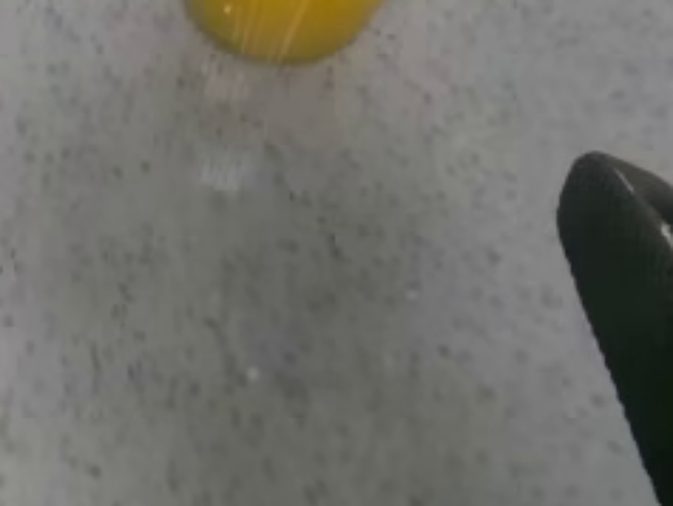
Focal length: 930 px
- counter (x, y): <95, 345>
- the spot at pixel <211, 348> depth: 28 cm.
